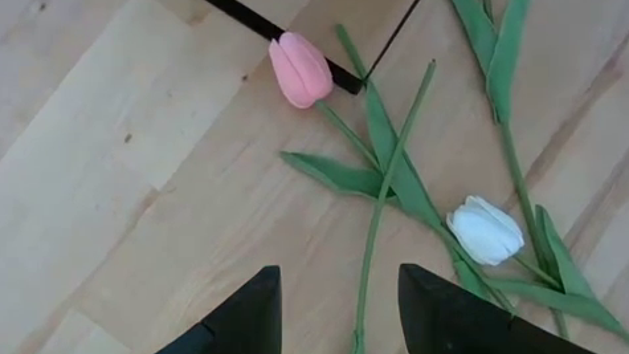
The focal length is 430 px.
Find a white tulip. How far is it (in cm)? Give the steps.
Position in the image: (486, 231)
Edges: (463, 204), (509, 257)
Span in the image = sqrt((509 - 463)^2 + (257 - 204)^2) = 70 px
Actual span ≈ 4.2 cm
Distance = focal length * actual span / span in the image = 430 * 4.2 / 70 = 25.8 cm
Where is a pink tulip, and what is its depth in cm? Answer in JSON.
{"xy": [301, 69], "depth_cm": 25.5}
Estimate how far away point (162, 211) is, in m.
0.27
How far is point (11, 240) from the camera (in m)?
0.27
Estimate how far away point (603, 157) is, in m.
0.29
